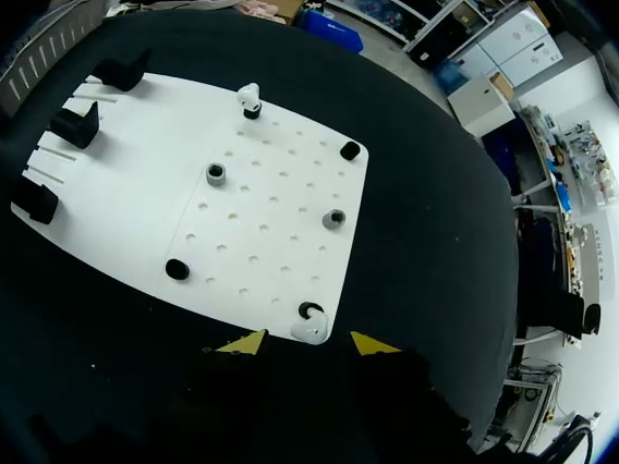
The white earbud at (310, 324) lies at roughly 13 cm from the camera.
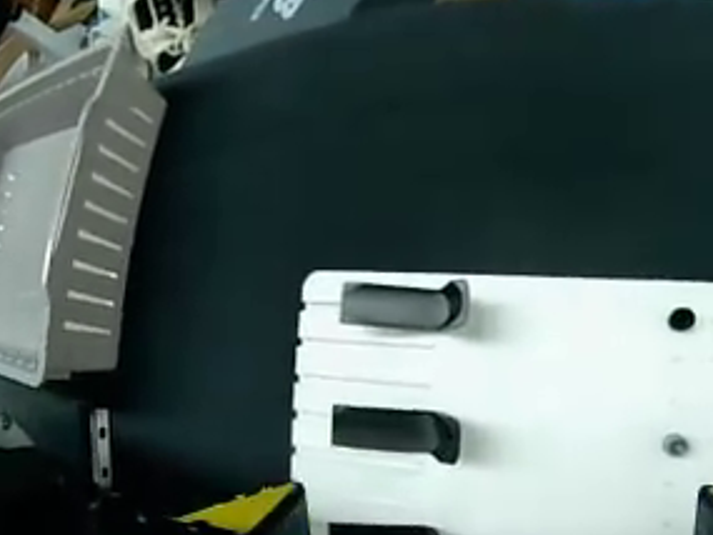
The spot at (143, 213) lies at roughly 39 cm from the camera.
